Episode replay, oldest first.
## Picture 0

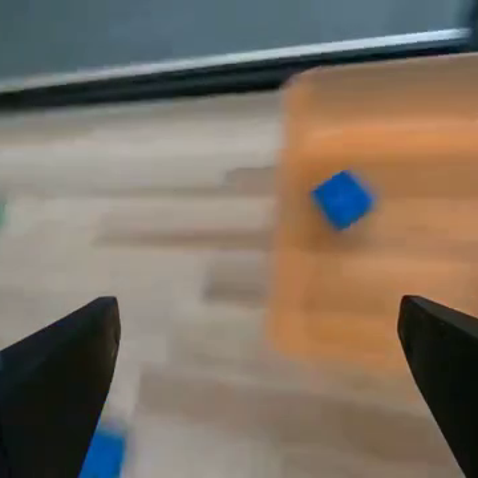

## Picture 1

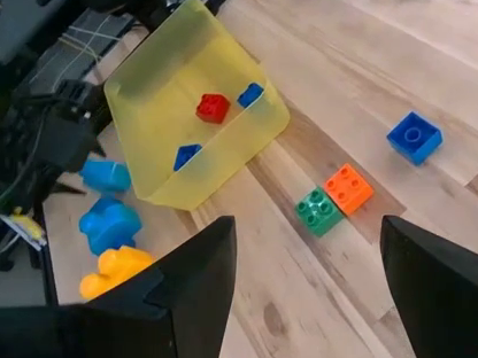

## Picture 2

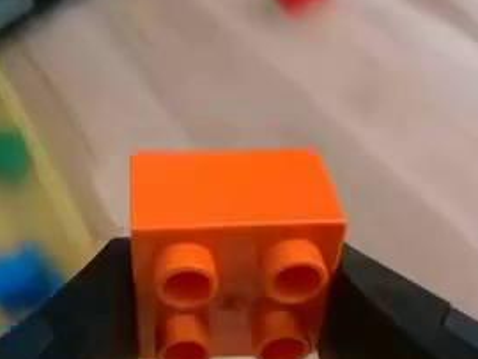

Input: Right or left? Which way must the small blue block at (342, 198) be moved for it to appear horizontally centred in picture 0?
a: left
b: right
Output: a
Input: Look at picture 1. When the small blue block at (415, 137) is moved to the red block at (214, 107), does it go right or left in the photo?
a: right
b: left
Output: b
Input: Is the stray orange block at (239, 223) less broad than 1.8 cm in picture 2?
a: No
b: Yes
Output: a
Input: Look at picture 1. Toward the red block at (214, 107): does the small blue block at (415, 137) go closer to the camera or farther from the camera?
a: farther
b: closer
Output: a
